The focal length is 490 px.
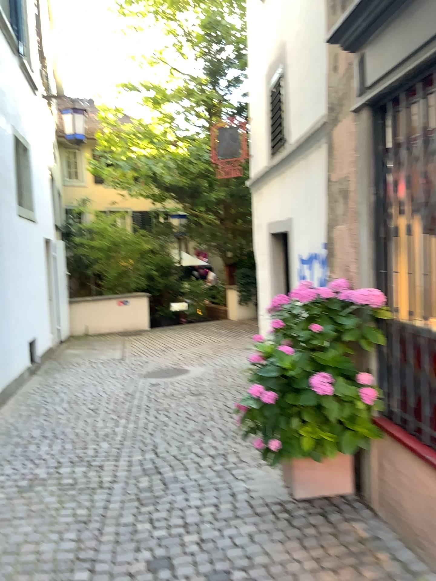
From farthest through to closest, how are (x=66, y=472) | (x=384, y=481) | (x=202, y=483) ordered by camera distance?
(x=66, y=472), (x=202, y=483), (x=384, y=481)

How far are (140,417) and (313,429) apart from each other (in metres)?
2.77

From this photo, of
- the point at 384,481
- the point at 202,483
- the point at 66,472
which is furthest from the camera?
the point at 66,472

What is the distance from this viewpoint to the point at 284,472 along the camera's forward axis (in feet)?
9.63

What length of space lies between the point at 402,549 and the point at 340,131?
2.47 m

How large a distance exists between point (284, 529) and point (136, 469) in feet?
4.58

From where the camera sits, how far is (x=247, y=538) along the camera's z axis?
8.52ft

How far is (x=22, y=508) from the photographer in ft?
10.1

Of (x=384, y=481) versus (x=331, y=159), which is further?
(x=331, y=159)

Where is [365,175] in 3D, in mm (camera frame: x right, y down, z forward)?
(824, -607, 2691)

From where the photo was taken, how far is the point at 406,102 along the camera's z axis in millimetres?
2365

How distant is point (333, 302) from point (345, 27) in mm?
1524

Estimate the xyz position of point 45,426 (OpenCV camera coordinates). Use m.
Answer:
(-1.70, 1.41, 4.80)

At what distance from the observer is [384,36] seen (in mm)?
2449

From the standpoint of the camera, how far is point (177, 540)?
2.64 m

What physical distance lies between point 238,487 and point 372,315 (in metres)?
1.50

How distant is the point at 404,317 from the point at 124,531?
6.46 feet

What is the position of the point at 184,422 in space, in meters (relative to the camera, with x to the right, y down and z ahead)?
(-0.32, 1.35, 4.75)

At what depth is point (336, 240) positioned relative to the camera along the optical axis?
3.43m

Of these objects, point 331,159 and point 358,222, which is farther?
point 331,159

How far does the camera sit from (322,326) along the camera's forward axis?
277 centimetres

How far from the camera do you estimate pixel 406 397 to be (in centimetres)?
256
